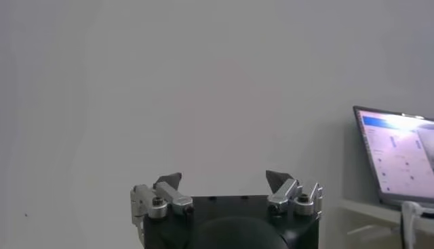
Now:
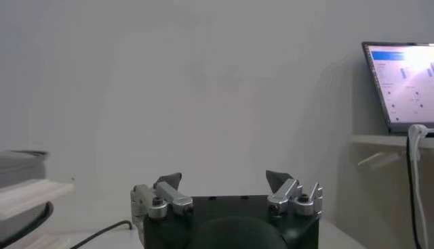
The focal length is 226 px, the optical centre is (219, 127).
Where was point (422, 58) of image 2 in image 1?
[410, 129]
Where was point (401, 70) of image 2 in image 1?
[391, 138]
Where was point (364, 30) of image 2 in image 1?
[355, 95]
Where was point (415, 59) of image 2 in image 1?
[403, 129]
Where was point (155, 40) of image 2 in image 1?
[148, 80]
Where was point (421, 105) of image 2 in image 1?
[412, 177]
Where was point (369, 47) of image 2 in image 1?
[360, 112]
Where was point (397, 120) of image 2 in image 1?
[388, 190]
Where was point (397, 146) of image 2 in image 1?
[389, 221]
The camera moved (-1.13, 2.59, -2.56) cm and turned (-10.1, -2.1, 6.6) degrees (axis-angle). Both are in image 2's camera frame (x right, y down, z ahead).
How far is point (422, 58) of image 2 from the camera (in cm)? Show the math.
Same point in image 1: (410, 129)
Lens distortion: small
Corrected for the turn = (410, 129) rotated by (10.1, 2.1, -6.6) degrees = (426, 64)
Shift in y = 64 - 58 = 6 px, too small to triangulate
Depth by eye ≈ 61.3 cm
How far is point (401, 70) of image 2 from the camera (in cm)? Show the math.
Same point in image 1: (391, 138)
Lens distortion: small
Corrected for the turn = (391, 138) rotated by (10.1, 2.1, -6.6) degrees = (405, 76)
Shift in y = 76 - 70 = 6 px, too small to triangulate
Depth by eye ≈ 59.1 cm
